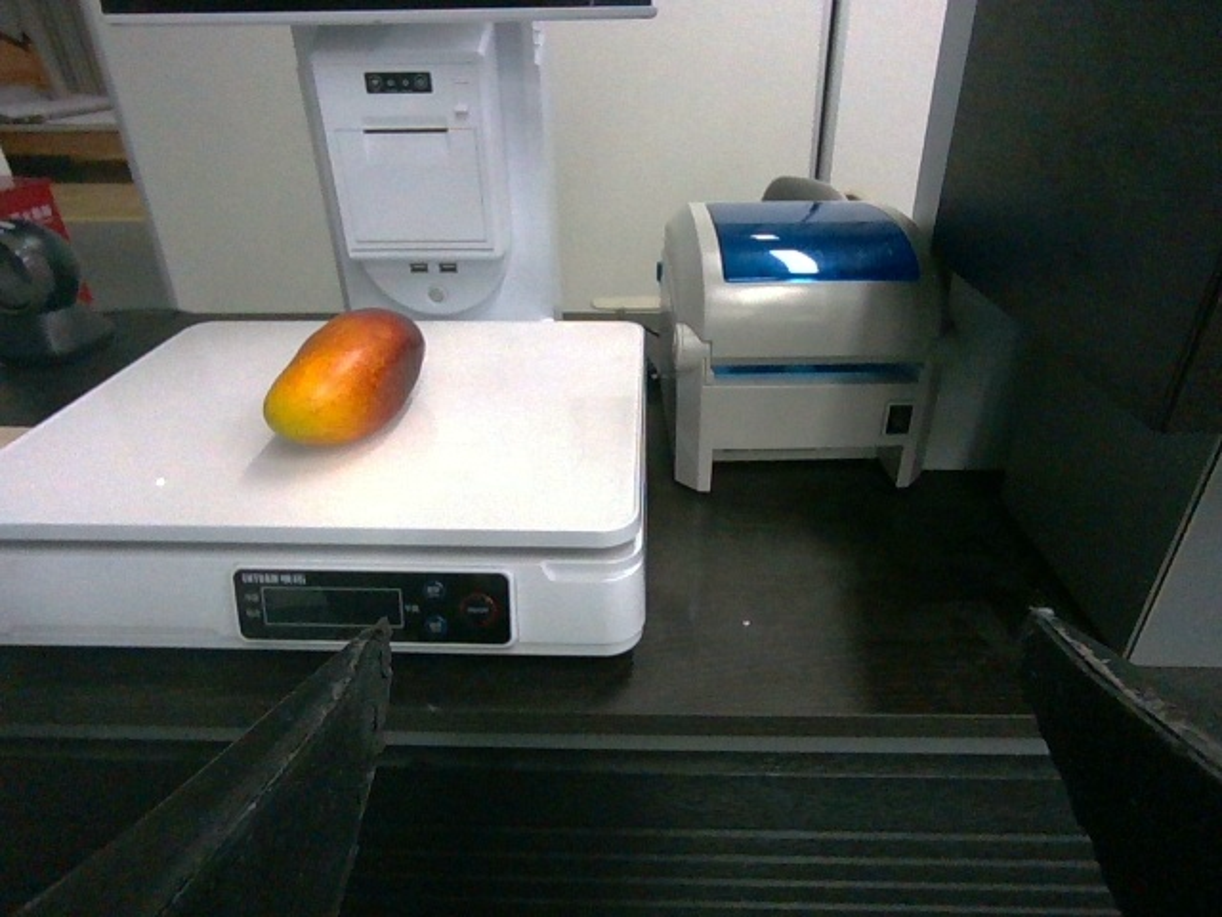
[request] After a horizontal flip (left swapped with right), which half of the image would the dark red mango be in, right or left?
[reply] right
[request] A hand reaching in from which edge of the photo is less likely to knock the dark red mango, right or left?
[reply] right
